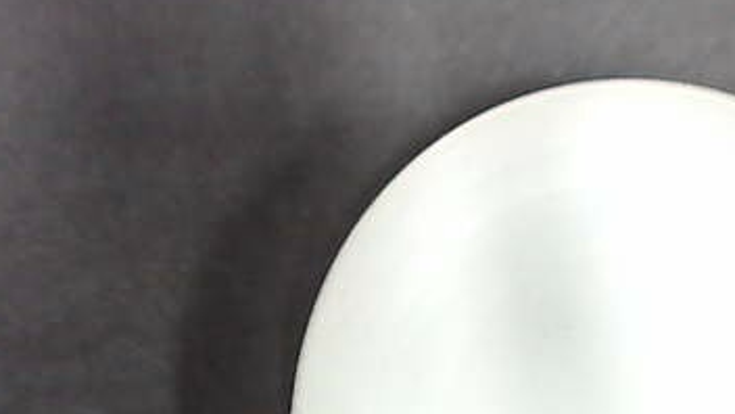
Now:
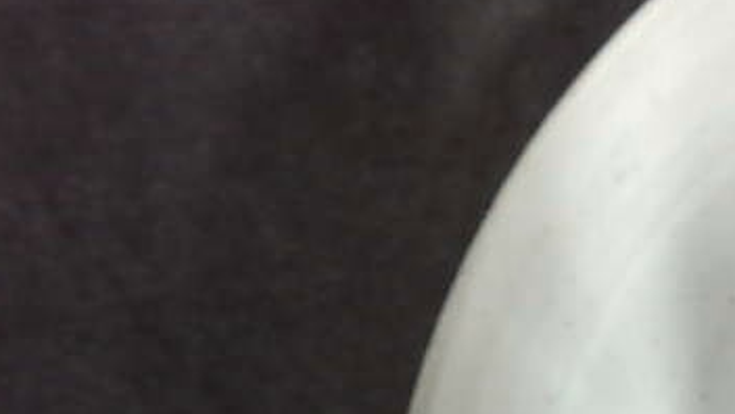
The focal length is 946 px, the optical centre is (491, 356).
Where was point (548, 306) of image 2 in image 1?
[376, 310]
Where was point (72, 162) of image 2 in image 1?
[141, 255]
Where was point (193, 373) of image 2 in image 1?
[199, 355]
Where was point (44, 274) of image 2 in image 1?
[127, 308]
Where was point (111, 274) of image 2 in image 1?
[159, 307]
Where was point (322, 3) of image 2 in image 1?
[263, 179]
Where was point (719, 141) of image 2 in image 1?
[462, 234]
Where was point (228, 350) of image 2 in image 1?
[217, 344]
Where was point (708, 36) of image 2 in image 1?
[443, 183]
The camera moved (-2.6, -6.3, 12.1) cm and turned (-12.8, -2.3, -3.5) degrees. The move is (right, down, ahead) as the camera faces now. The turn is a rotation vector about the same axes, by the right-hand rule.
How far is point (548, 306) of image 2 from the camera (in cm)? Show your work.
Same point in image 1: (376, 310)
Lens distortion: small
With the camera's turn undone = (376, 310) rotated by (12.8, 2.3, 3.5) degrees = (421, 87)
Disparity in y = 87 - 306 = -219 px
Pixels from centre = 87 - 356 = -269 px
Depth = (focal length × move down - pixels from centre × move ahead) / disparity = (946 × (-6.3) - (-269) × 12.1) / (-219) = (-5959.8 - (-3254.9)) / (-219) = -2704.9 / (-219) = 12.4 cm
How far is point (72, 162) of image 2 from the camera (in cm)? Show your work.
Same point in image 1: (141, 255)
Lens distortion: small
With the camera's turn undone = (141, 255) rotated by (12.8, 2.3, 3.5) degrees = (180, 14)
Disparity in y = 14 - 162 = -148 px
Pixels from centre = 14 - 356 = -342 px
Depth = (focal length × move down - pixels from centre × move ahead) / disparity = (946 × (-6.3) - (-342) × 12.1) / (-148) = (-5959.8 - (-4138.2)) / (-148) = -1821.6 / (-148) = 12.3 cm
